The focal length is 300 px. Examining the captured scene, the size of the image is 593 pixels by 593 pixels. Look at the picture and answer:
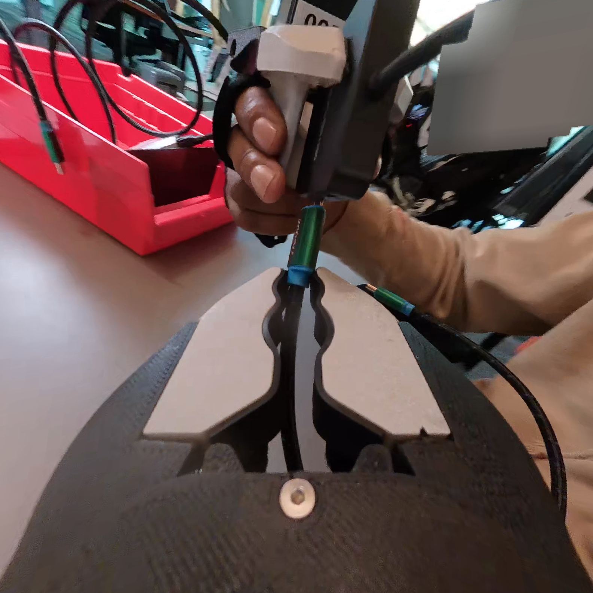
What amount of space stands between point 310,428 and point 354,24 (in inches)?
9.60

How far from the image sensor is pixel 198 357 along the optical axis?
0.082 m

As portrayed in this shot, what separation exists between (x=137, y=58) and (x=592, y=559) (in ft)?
15.895

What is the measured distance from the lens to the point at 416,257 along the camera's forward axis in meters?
0.322

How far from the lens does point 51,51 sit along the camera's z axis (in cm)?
32.0

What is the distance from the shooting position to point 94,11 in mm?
304

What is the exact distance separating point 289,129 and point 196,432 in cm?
12.0

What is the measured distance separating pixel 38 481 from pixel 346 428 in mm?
186

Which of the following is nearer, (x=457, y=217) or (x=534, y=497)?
(x=534, y=497)

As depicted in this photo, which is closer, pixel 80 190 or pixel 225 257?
pixel 80 190

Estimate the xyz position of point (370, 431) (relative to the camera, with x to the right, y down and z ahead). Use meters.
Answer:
(0.016, 0.029, 0.065)

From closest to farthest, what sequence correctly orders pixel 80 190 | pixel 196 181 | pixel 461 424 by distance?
pixel 461 424 → pixel 80 190 → pixel 196 181

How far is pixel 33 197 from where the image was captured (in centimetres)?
32.1

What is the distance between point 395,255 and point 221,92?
230mm

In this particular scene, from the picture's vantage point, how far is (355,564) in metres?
0.043

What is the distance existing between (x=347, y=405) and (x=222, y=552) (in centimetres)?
3.6

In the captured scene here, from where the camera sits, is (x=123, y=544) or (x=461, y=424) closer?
(x=123, y=544)

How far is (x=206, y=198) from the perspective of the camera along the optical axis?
46.0 centimetres

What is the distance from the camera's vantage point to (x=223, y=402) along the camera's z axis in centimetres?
7.0

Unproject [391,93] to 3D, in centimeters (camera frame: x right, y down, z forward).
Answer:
(2.7, -5.8, 8.5)

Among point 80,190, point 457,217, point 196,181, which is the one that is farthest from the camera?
point 457,217

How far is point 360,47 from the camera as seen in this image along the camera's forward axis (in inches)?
3.32

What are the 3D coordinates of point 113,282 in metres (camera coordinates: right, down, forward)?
(-0.168, -0.013, 0.277)
